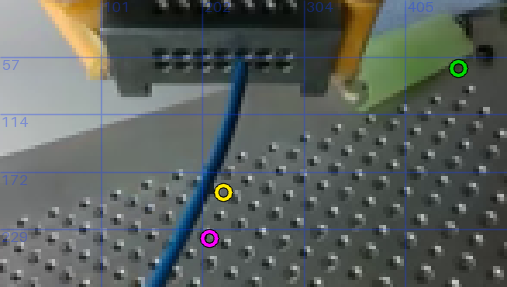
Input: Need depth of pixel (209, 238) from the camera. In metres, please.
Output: 0.36 m
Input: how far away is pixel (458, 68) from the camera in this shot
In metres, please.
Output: 0.41 m
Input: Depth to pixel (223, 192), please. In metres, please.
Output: 0.38 m
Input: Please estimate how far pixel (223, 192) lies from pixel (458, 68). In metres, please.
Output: 0.16 m
